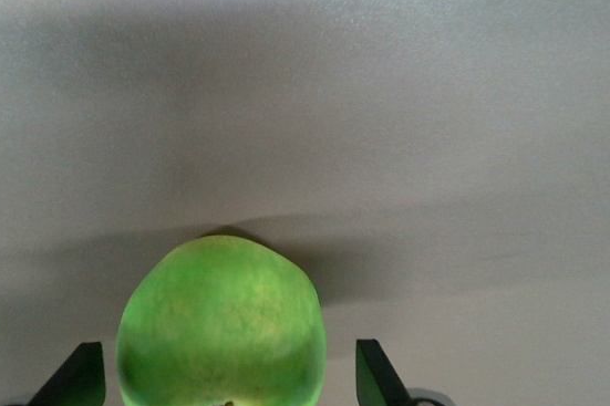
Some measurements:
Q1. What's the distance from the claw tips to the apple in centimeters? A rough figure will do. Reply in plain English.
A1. From the fingertips, the distance to the apple comes to 3 centimeters.

